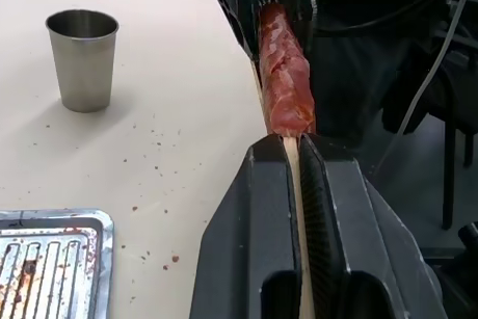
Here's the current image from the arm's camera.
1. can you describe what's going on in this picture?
a black gripper is holding a wooden stick with a reddish, meaty-looking piece of food on it. next to it is a pale table with a metal cup, some scattered crumbs and part of a ridged metal tray. the background on the right is dark, with a pale cable hanging down.
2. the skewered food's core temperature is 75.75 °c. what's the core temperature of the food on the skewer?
it's 75.75 °c.
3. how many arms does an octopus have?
an octopus has eight arms.
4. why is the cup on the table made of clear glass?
it isn't glass, the cup looks like shiny metal.
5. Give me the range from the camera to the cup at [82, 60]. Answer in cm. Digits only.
34.5
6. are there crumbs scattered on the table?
yes, there are small dark and reddish crumbs scattered on the tabletop.
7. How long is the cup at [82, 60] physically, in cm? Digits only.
9.8
